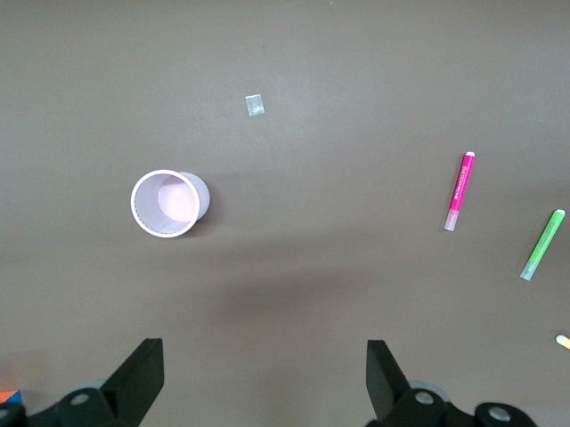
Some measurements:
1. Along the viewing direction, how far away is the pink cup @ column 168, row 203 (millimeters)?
543
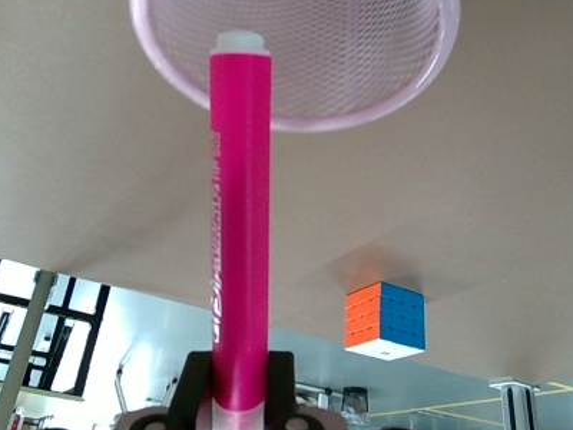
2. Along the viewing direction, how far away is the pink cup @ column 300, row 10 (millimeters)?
196
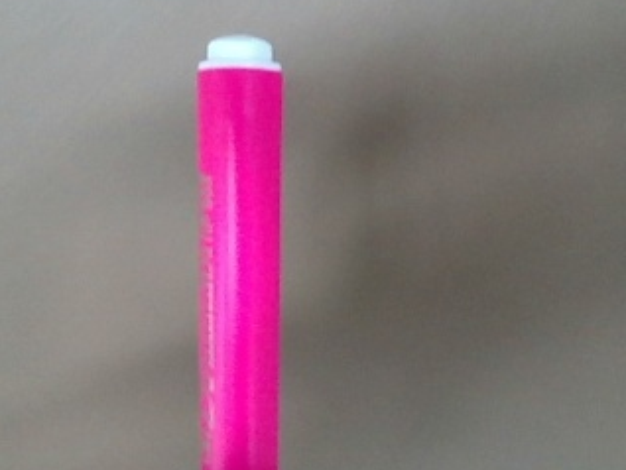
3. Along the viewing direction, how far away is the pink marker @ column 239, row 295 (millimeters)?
128
